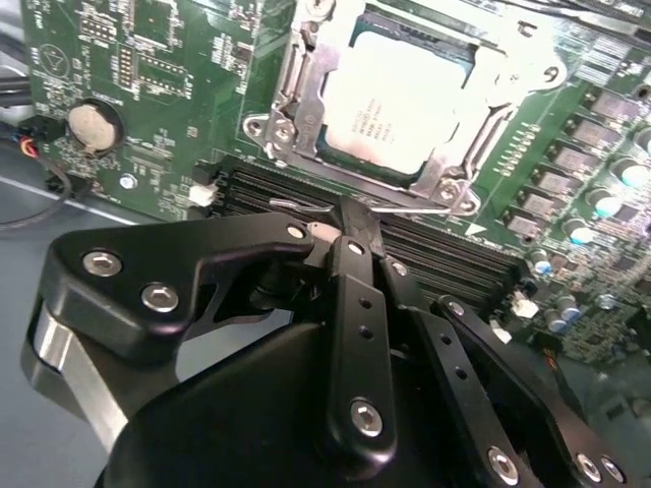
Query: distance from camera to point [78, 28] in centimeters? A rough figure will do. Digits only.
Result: 15
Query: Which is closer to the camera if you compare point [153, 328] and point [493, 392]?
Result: point [153, 328]
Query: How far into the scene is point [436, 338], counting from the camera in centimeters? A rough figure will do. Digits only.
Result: 10
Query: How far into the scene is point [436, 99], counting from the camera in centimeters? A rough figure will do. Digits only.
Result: 14
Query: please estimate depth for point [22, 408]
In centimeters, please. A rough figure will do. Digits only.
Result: 12
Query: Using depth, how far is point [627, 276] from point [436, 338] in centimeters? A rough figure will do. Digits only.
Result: 14
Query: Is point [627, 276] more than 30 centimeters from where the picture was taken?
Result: no
